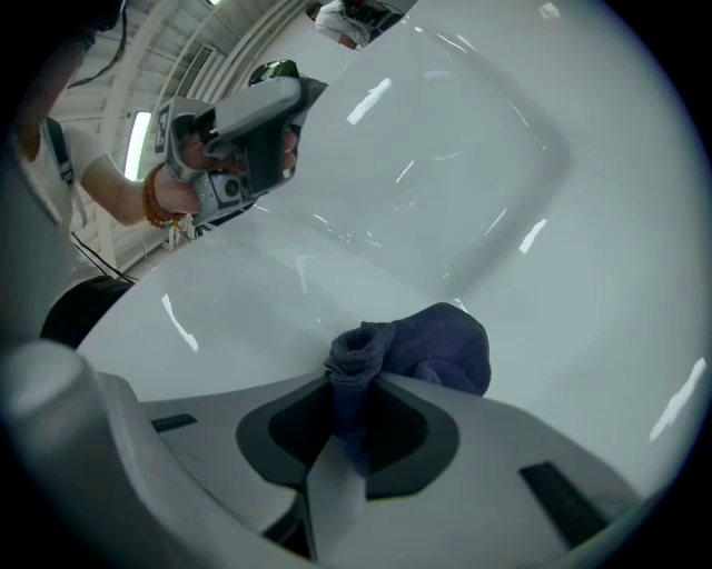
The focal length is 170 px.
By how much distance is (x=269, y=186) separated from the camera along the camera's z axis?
174 millimetres

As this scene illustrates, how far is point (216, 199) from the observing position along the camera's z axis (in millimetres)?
149

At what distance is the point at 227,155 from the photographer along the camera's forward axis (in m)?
0.141

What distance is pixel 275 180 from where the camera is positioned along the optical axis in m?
0.170

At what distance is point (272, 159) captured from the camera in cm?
15.5
